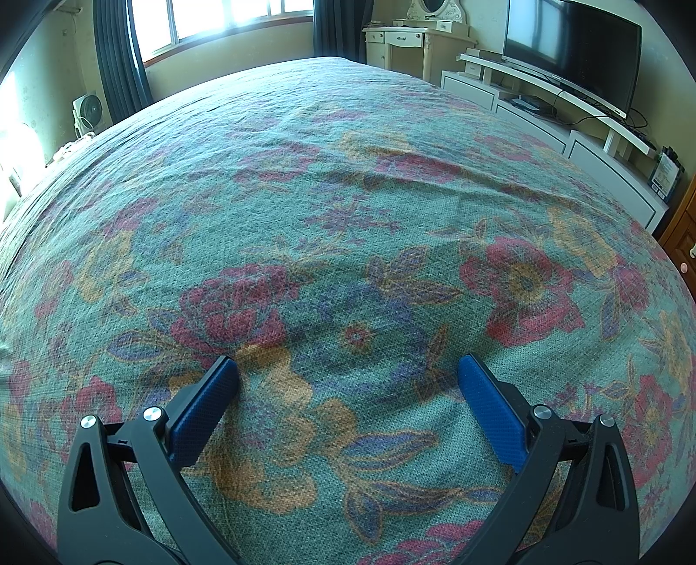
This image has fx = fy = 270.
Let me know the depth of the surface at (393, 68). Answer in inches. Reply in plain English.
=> From where the picture was taken, the surface at (393, 68) is about 71.2 inches away.
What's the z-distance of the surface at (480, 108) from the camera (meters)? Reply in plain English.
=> Looking through the camera, the surface at (480, 108) is about 0.367 meters away.
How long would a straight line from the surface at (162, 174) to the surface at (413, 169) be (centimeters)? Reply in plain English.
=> The distance from the surface at (162, 174) to the surface at (413, 169) is 26.3 centimeters.
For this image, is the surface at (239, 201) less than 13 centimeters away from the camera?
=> No.
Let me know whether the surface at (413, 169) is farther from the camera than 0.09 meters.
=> Yes.
